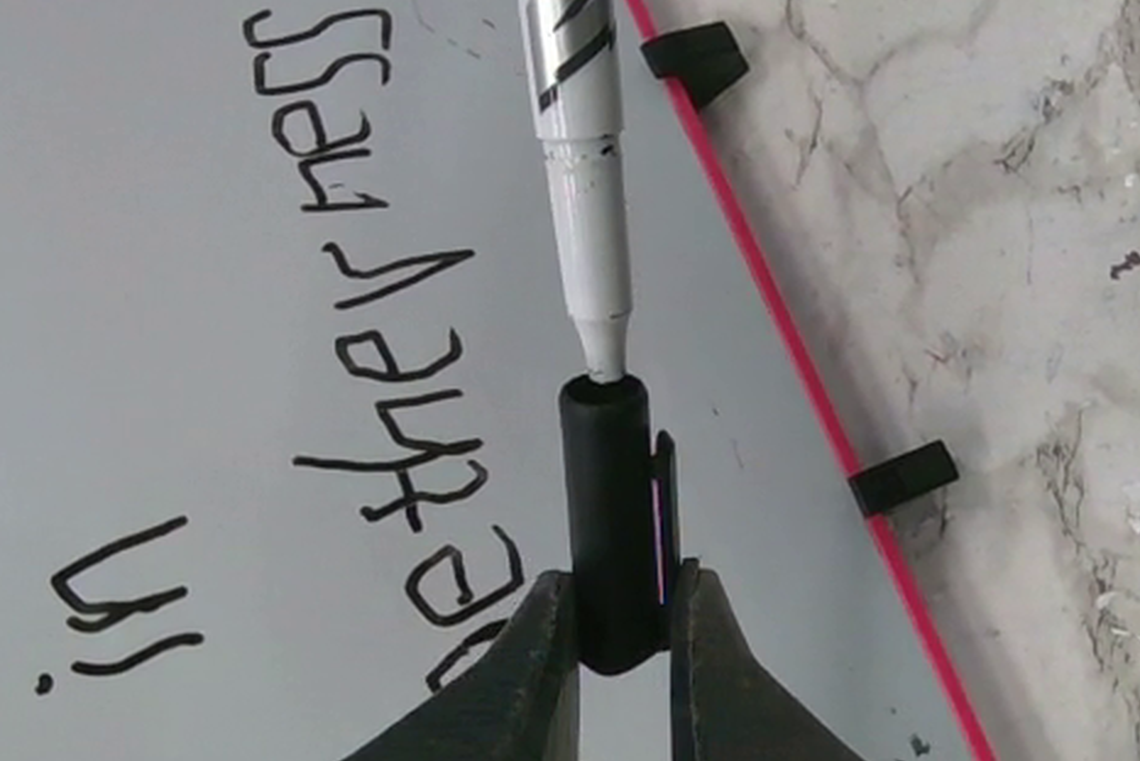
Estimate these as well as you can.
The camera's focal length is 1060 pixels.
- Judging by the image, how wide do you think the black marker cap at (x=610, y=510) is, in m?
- 0.011 m.
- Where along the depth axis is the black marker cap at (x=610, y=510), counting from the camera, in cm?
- 13.0 cm.
